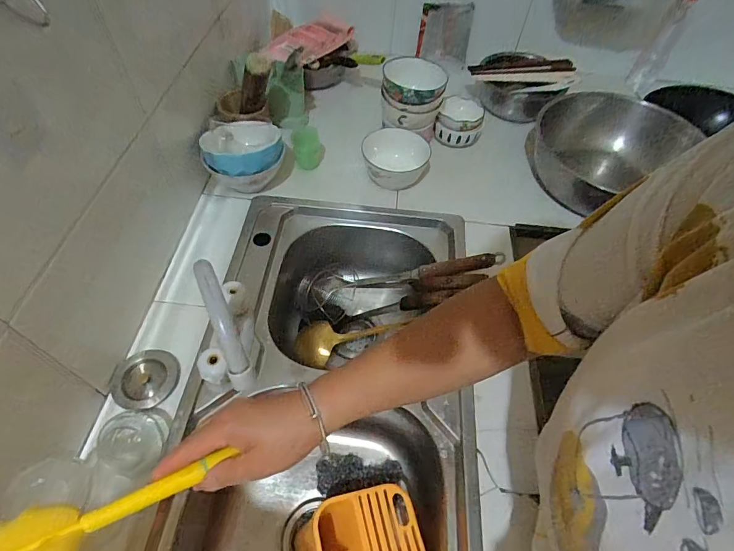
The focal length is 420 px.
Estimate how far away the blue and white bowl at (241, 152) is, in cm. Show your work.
Opposite edges: (201, 156), (283, 141)
Actual size ≈ 15.0 cm
Size in the image = √((283 − 201)² + (156 − 141)²) = 83 px
Distance = focal length × actual size ÷ size in the image = 420 × 15.0 ÷ 83 = 75.9 cm
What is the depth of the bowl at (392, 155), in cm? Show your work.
Opposite edges: (361, 153), (431, 153)
Actual size ≈ 13.6 cm
Size in the image = 431 − 361 = 70 px
Distance = focal length × actual size ÷ size in the image = 420 × 13.6 ÷ 70 = 81.6 cm
